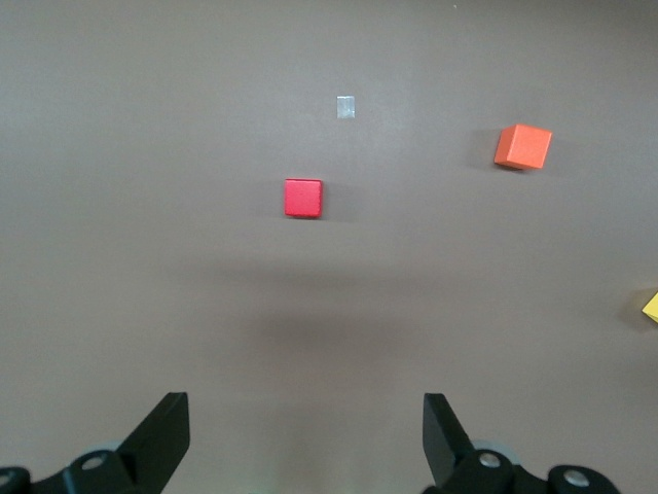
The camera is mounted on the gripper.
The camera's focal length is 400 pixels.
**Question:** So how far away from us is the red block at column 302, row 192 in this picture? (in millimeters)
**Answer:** About 534 mm.

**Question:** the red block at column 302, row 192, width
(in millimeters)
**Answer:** Maybe 51 mm.

